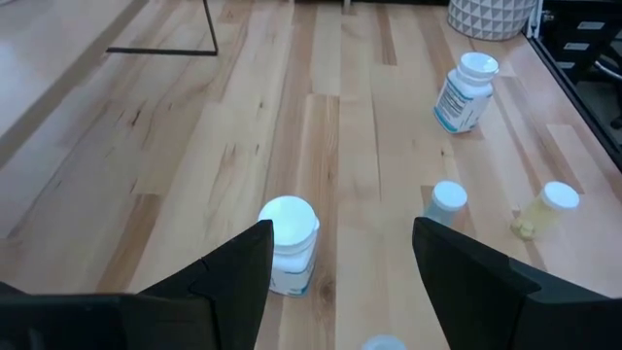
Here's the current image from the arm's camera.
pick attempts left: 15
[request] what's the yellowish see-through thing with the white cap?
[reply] it looks like a small vial or bottle.
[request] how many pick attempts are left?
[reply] there are 15 pick attempts left.
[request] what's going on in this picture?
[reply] a black gripper is reaching over a wooden tabletop with a few small bottles and vials standing on it.
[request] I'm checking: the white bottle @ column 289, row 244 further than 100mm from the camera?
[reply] Yes
